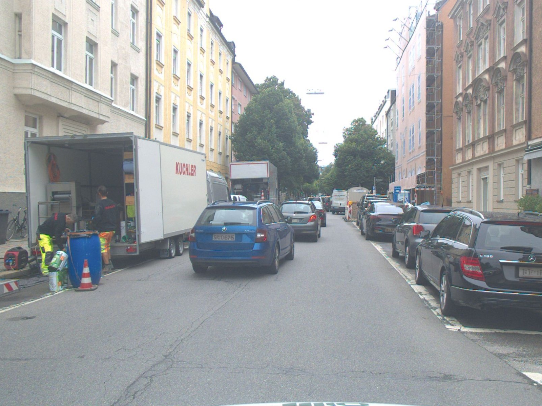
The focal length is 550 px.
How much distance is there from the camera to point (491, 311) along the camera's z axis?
22.0ft

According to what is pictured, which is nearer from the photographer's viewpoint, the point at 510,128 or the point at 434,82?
the point at 510,128

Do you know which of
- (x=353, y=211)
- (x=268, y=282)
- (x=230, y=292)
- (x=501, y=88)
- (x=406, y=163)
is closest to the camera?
(x=230, y=292)

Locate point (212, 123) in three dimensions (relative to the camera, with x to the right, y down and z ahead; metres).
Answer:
(-5.28, -6.87, 50.01)

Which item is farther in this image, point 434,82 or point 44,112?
point 434,82

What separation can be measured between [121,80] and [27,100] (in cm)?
940

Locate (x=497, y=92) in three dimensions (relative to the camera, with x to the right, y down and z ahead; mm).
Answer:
(11614, -5391, 27549)

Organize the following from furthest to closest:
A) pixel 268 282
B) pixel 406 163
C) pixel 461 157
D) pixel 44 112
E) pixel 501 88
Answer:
pixel 406 163, pixel 461 157, pixel 501 88, pixel 44 112, pixel 268 282

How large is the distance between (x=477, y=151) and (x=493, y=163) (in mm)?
2959

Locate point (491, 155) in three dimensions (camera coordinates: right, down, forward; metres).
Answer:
(11.65, -2.39, 28.40)

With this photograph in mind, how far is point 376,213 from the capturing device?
2144cm

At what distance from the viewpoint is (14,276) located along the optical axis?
1160 cm

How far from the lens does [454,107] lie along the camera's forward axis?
36.4 m

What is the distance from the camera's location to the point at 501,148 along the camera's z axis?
26.7 m

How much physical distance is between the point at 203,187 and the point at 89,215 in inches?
173

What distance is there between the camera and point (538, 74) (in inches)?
871

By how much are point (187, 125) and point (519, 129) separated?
25.5 m

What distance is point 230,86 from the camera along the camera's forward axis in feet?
191

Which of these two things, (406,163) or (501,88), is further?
(406,163)

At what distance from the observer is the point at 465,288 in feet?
22.5

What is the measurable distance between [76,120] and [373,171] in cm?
4728

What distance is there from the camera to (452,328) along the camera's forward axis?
6.78 meters

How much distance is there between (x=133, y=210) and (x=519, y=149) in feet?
58.8
